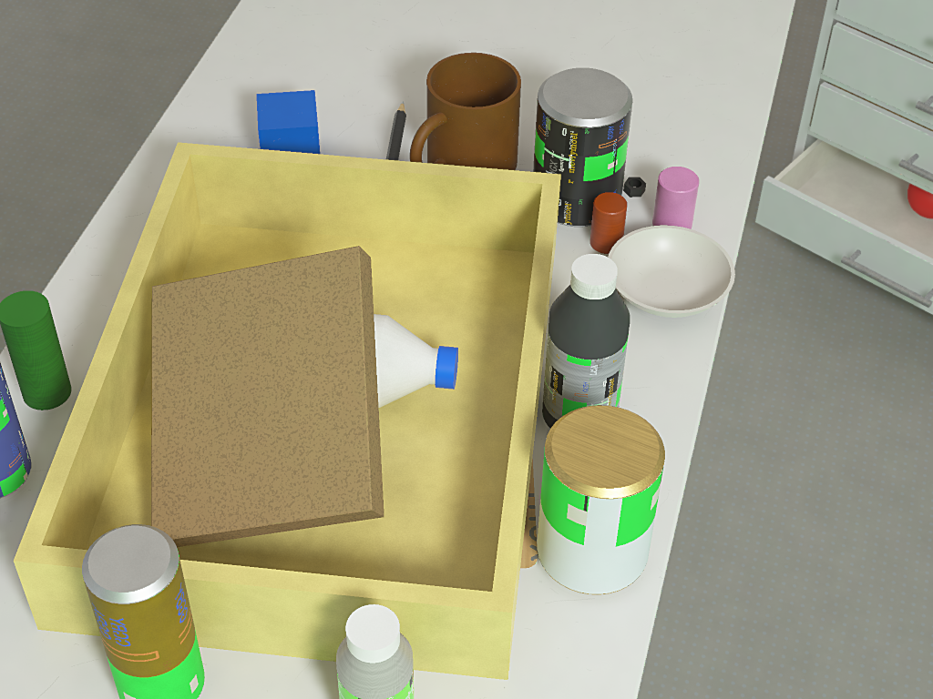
### how far away is the can near (144,613) from the mug near (466,125)
Report lengths in cm. Digits only.
52.9

### Depth comparison between the box near (265,400) and the can near (144,613): which is farther?
box

### is the surface at (340,568) behind the mug near (466,125) depth-wise
Answer yes or no.
No

### Give the depth of the surface at (273,647) relative to the camera. Report lengths in cm. Digits only.
93.3

### How far away from the viewer does the surface at (28,374) sit in cm? Digits only.
104.9

### Depth to the surface at (418,87), please. Report lengths in cm. Digits only.
134.4

